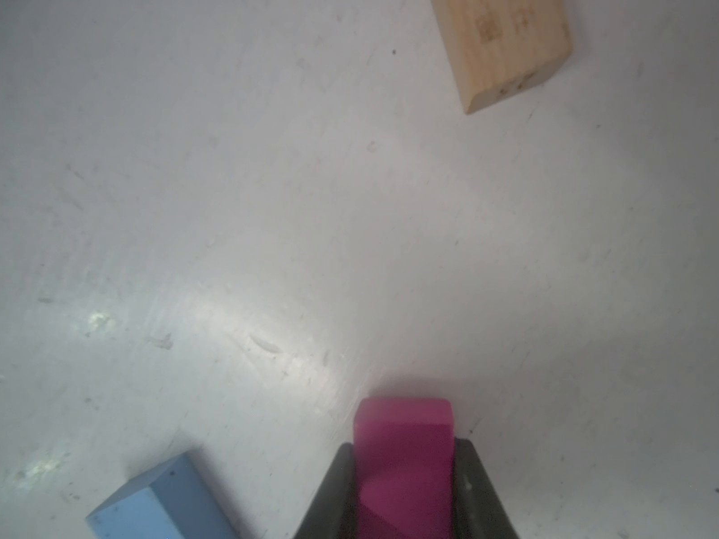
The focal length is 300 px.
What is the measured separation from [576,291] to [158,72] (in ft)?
0.442

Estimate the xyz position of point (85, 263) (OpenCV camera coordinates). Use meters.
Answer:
(-0.086, -0.002, 0.098)

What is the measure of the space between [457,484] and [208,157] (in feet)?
0.353

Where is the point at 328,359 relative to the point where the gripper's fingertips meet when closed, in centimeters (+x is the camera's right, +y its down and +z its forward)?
(-1.8, -2.6, 0.2)

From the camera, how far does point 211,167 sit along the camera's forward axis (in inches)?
3.59

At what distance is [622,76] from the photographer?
78mm

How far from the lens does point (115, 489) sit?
4.29 inches

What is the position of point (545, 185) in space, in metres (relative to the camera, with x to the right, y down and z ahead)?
(0.053, -0.022, 0.084)

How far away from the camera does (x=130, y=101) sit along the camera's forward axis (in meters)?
0.091

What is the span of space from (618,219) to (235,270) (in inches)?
4.45

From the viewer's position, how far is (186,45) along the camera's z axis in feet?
0.286

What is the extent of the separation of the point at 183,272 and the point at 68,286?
39mm

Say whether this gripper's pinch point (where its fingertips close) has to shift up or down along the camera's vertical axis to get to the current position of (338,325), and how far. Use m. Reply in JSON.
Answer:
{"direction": "up", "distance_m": 0.036}

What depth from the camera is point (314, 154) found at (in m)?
0.089

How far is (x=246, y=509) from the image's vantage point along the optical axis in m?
0.105

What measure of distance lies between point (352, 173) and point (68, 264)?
0.094m

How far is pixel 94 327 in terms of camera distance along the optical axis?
0.332 feet

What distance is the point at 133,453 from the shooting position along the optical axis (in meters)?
0.106

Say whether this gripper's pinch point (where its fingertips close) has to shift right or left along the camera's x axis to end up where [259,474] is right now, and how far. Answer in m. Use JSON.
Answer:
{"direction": "left", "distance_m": 0.043}

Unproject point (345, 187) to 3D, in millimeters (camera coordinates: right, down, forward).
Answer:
(-4, -22, 89)

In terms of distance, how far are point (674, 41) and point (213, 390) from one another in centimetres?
16.1

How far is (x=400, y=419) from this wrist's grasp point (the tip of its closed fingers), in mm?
20
